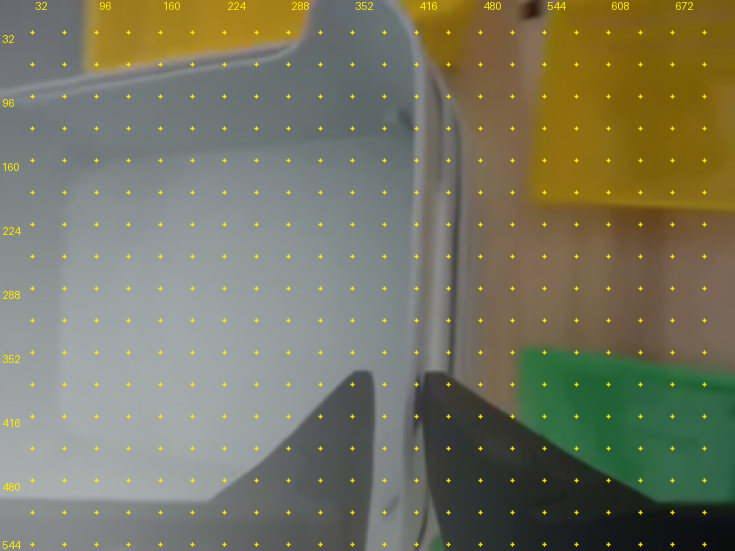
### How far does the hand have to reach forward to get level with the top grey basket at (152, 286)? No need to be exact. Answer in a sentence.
In the gripper's forward direction, the gap from the tips to the top grey basket at (152, 286) measures 112 mm.

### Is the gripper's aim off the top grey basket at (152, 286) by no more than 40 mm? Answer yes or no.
no

